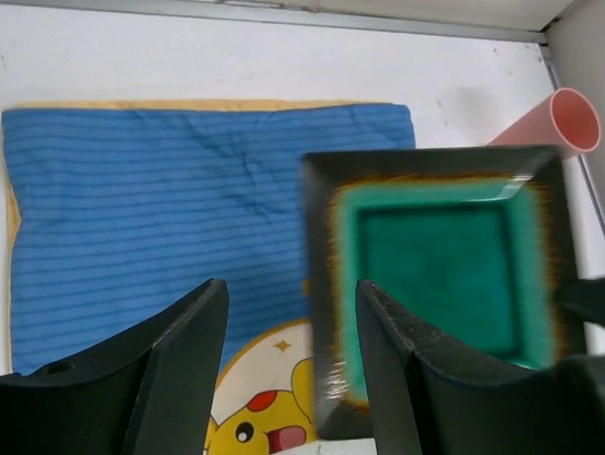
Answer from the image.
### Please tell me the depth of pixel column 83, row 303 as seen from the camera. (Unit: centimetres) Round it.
approx. 39 centimetres

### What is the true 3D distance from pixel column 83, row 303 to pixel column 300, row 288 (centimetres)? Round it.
approx. 22 centimetres

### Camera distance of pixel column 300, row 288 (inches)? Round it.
approx. 19 inches

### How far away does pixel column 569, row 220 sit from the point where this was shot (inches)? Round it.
approx. 12 inches

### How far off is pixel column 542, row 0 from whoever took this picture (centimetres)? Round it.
approx. 71 centimetres

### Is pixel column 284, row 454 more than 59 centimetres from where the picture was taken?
no

